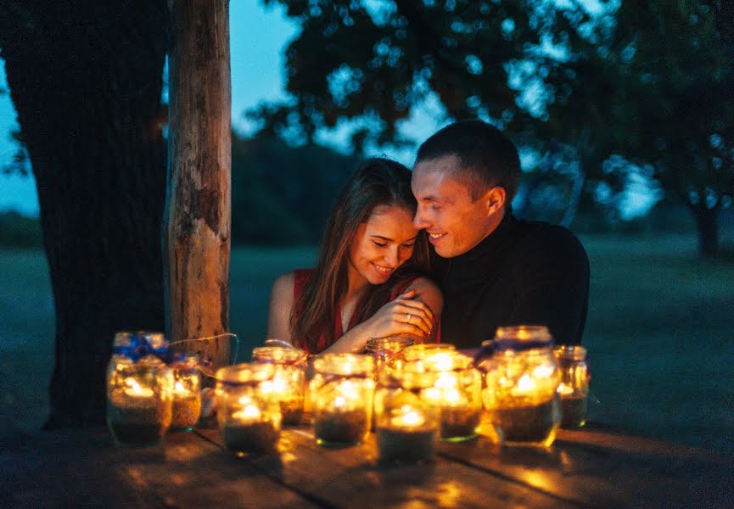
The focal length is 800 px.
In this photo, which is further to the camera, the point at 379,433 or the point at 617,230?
the point at 617,230

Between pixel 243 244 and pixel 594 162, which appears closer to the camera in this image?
pixel 594 162

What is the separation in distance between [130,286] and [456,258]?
1.61 metres

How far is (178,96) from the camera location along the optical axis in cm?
294

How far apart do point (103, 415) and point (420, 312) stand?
6.10 ft

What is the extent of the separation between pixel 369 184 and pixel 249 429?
1.48 metres

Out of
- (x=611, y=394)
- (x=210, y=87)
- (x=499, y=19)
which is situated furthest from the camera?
(x=611, y=394)

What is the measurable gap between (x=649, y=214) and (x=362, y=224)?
18903 mm

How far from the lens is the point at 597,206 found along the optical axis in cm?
1310

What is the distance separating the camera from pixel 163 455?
2059 mm

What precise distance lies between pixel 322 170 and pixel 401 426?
44.8 m

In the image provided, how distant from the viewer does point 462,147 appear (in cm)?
310

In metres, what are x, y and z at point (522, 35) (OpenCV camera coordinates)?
(1.19, -1.68, 6.11)

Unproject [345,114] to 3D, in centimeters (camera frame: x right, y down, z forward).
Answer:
(-19, -124, 711)

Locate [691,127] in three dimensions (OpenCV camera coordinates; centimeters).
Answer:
(295, -115, 724)

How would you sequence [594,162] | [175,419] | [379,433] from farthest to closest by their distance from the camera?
[594,162], [175,419], [379,433]

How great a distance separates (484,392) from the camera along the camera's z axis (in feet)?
7.54

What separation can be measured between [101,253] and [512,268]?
1.98m

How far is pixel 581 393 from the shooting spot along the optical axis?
91.0 inches

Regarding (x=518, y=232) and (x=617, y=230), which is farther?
(x=617, y=230)

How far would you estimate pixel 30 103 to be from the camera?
12.5 ft

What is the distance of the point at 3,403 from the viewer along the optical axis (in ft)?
24.0

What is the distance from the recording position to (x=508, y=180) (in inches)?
127
